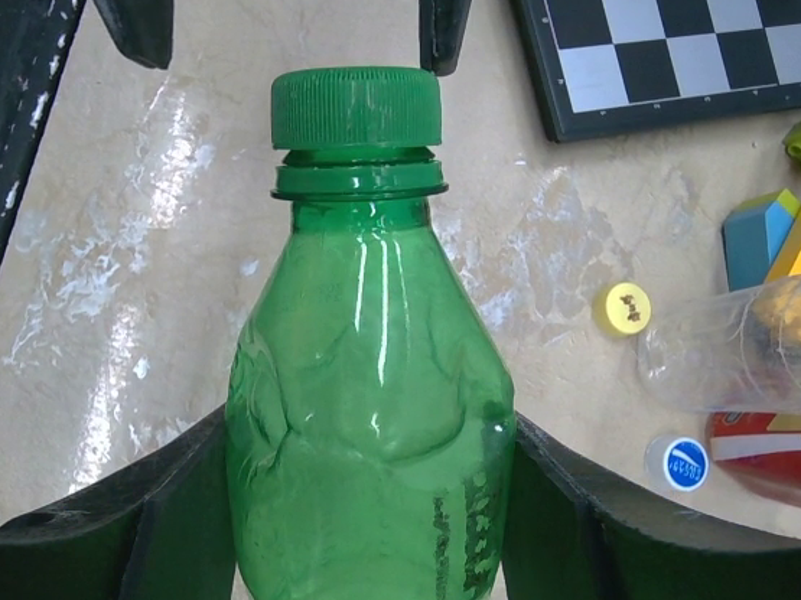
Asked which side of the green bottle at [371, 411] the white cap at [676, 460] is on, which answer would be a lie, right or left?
Left
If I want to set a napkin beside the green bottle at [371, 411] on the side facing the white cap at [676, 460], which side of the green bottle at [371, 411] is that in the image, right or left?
Right
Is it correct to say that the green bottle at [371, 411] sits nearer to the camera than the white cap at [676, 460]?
Yes
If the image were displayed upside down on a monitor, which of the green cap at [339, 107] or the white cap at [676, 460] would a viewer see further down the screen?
The green cap
